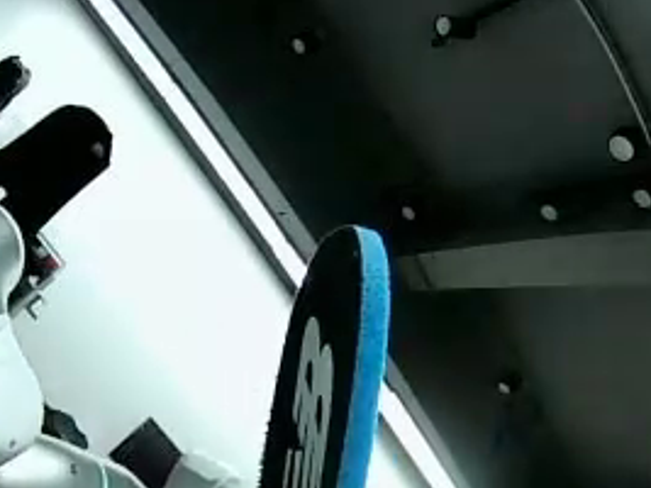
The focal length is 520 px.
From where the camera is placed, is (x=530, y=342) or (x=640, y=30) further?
(x=530, y=342)

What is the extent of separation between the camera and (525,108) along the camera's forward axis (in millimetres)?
2313

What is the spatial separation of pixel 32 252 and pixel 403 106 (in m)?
2.201

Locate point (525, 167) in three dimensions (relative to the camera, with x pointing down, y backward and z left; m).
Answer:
(-0.436, -2.490, -0.998)

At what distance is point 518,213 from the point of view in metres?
2.568

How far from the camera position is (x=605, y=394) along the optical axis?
2.700 metres

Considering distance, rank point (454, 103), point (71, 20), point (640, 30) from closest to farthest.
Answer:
point (640, 30) < point (454, 103) < point (71, 20)

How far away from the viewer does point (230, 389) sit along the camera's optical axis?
10.474 feet

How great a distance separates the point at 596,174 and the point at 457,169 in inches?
34.58

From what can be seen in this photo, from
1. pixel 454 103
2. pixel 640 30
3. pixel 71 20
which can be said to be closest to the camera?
pixel 640 30

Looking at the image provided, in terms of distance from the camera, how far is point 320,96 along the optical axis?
3348mm

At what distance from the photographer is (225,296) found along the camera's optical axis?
129.82 inches

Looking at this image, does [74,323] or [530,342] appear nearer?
[74,323]

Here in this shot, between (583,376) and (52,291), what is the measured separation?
3244 mm

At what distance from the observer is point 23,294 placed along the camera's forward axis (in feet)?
7.668

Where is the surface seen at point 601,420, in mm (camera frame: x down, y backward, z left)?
(1028, -2818, -1777)

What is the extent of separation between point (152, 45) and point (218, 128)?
68.4 centimetres

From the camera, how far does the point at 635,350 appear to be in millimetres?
2394

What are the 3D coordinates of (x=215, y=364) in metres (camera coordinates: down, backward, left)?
(0.752, -3.175, 0.704)

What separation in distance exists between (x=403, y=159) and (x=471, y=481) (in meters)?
2.407

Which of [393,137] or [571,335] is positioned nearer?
[571,335]

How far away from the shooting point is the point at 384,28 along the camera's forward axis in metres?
2.726

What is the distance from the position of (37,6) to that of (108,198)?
5.281 feet
